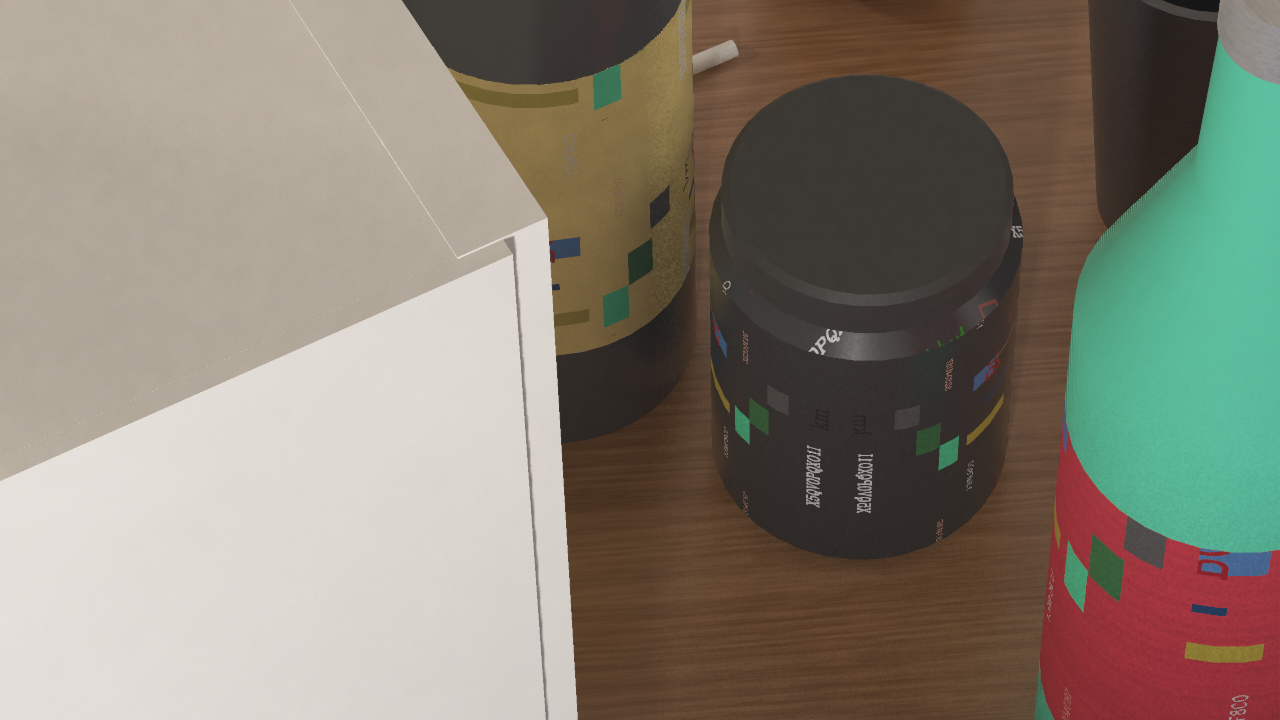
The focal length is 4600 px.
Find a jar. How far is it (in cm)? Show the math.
Position in the image: (863, 316)
Opposite edges: (710, 316), (1016, 316)
Apparent span = 1016 - 710 = 306 px
Real span ≈ 7.5 cm
Distance = focal length · real span / apparent span = 4600 · 7.5 / 306 = 112.7 cm
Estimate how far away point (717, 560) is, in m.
1.19
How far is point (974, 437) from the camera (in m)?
1.15
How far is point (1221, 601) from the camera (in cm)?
102.3
